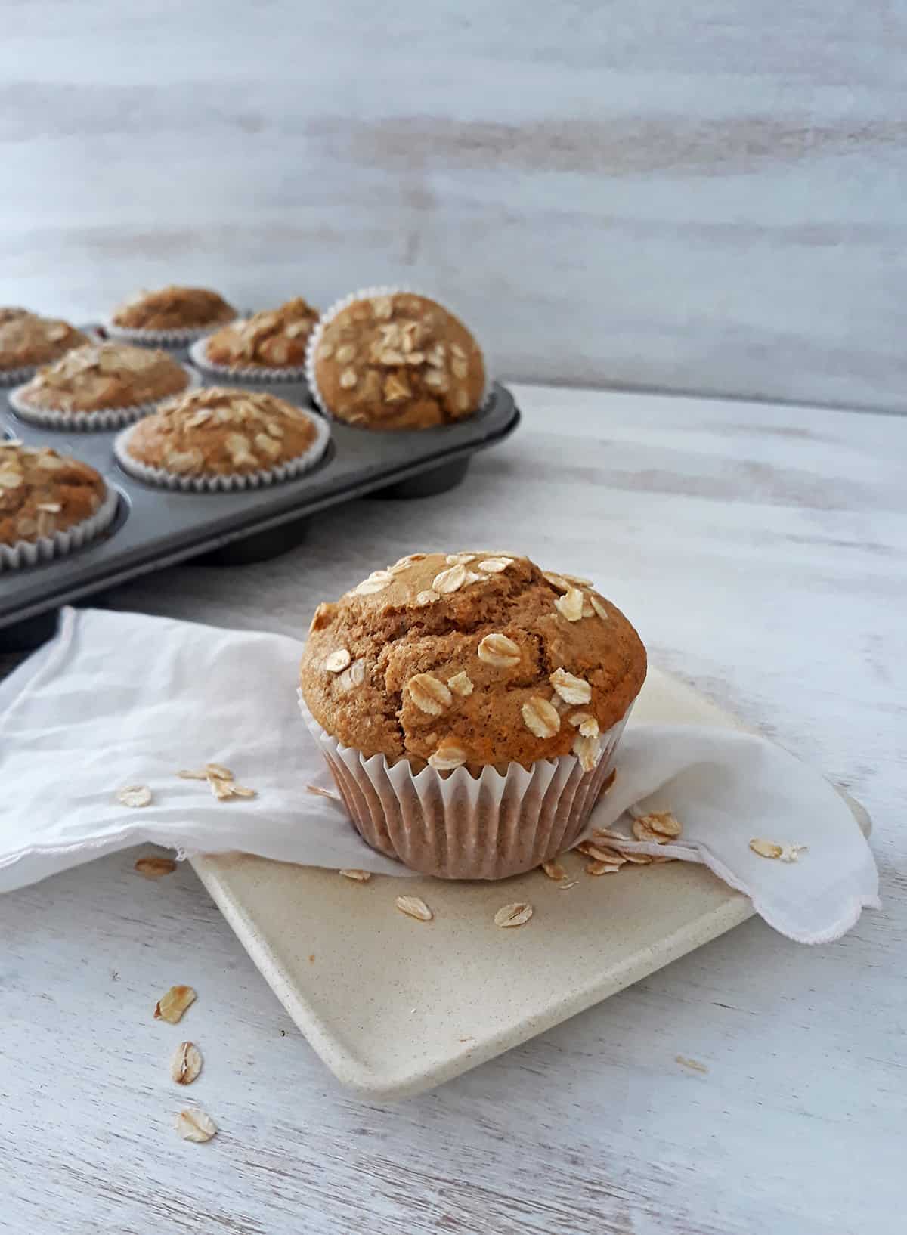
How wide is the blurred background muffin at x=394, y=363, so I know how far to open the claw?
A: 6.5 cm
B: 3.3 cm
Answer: A: 6.5 cm
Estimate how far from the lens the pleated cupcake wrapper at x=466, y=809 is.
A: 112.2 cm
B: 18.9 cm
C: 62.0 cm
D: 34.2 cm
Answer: D: 34.2 cm
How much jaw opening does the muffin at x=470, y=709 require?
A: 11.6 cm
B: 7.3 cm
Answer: B: 7.3 cm
